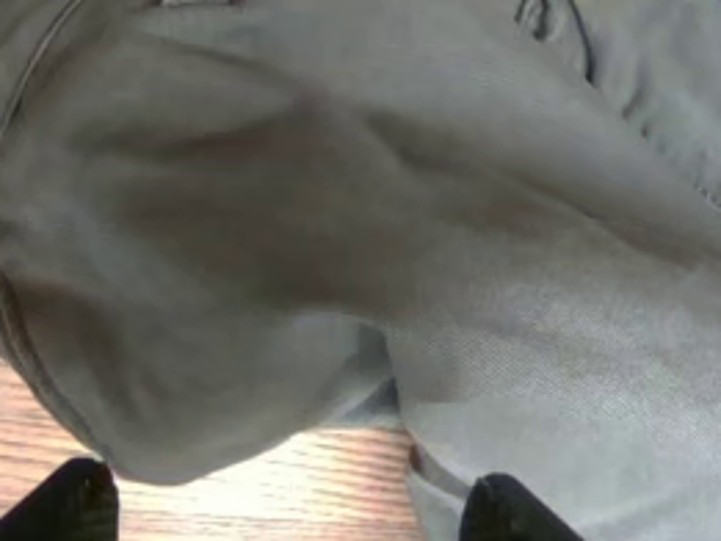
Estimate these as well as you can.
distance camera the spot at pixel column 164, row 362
It's about 12.3 cm away.
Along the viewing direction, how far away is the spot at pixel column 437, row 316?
11.4 cm from the camera.
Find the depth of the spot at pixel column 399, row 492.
26.8 cm, roughly.
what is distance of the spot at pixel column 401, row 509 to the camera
About 27.2 cm.
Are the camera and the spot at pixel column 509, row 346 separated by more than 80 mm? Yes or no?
yes
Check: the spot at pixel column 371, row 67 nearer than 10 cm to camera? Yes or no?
no
